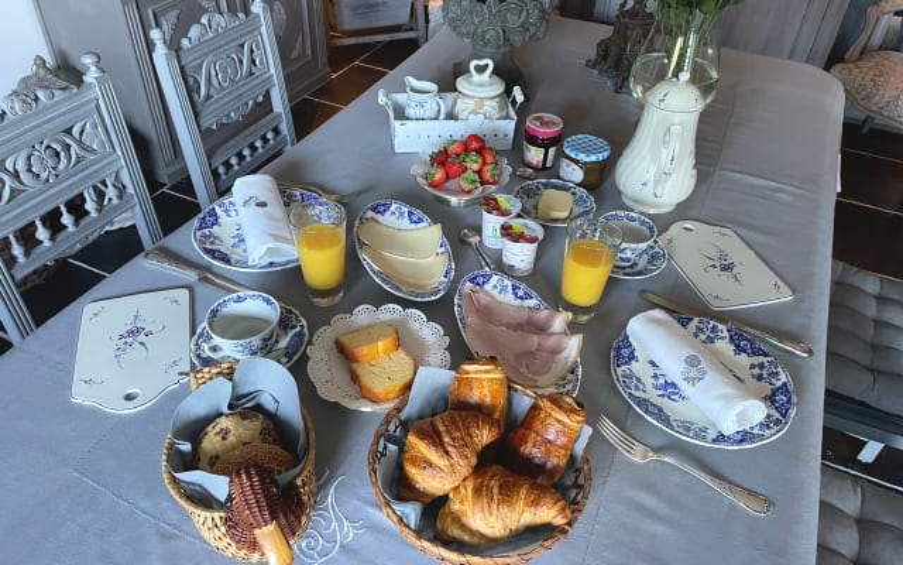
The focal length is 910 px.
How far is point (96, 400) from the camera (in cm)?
112.6
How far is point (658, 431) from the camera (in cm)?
115.9
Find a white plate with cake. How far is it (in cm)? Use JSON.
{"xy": [374, 355], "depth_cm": 115.7}
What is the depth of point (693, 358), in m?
1.192
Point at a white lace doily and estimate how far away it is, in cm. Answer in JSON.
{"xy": [363, 315], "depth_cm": 125.1}
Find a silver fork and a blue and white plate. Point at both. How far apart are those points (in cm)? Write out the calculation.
Silver fork: at (711, 480), depth ~ 109.2 cm
Blue and white plate: at (683, 410), depth ~ 117.9 cm
Offset in the image plane ~ 7.3 cm
Depth offset = 117.9 - 109.2 = 8.7 cm
Straight-line distance = sqrt(offset in the image plane**2 + depth offset**2) = sqrt(7.3**2 + 8.7**2) = 11.4 cm
